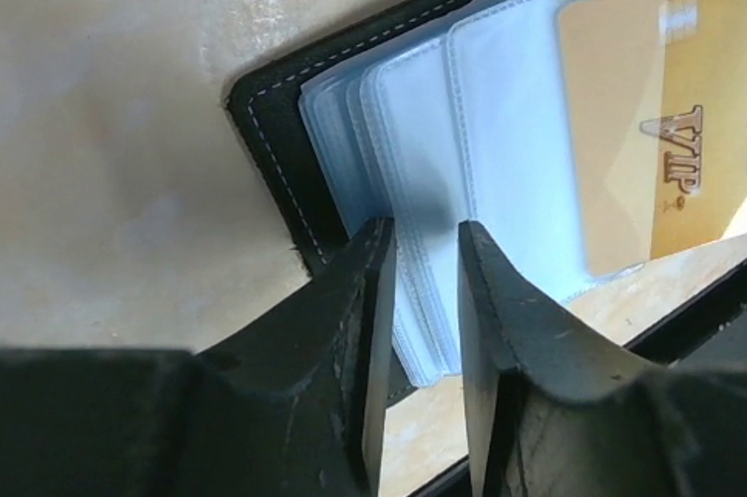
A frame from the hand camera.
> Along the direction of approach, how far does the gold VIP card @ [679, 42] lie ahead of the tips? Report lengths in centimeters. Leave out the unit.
3.2
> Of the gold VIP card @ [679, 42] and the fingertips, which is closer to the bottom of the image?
the fingertips
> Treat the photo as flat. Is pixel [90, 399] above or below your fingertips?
below
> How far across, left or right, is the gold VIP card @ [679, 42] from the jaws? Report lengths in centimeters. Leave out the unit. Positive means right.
+5.8
